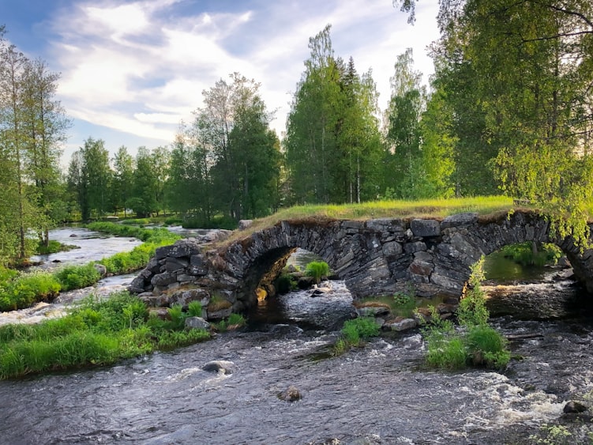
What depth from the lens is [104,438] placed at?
760 centimetres

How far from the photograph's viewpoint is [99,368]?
430 inches

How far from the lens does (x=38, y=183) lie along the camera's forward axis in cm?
3589

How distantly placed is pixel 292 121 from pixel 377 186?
8.77 m

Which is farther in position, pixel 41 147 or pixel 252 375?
pixel 41 147

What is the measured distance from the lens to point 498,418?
713cm

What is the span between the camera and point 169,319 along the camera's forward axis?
13.8 metres

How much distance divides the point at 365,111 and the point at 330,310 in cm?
2387

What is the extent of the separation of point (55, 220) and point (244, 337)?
91.6ft

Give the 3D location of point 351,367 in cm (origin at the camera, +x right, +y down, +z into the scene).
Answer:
(121, 317, 999)

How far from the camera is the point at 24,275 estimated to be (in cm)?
2074

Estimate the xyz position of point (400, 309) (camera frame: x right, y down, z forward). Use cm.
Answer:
(300, 250, 1309)

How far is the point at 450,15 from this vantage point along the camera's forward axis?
10535 mm

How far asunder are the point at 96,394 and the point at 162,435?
2561mm

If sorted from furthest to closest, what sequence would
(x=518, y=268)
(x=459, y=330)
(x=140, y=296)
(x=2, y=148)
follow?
(x=2, y=148), (x=518, y=268), (x=140, y=296), (x=459, y=330)

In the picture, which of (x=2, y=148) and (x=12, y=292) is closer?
(x=12, y=292)

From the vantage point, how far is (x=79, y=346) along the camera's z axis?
11.3m

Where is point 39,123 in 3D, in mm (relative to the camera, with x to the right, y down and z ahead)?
(-18176, -7011, 33601)

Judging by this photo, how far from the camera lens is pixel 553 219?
9476 millimetres

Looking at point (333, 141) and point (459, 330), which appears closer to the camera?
point (459, 330)

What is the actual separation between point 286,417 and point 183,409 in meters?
1.97

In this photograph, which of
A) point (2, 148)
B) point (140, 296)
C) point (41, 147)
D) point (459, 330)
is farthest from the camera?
point (41, 147)

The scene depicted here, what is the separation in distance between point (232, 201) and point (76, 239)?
595 inches
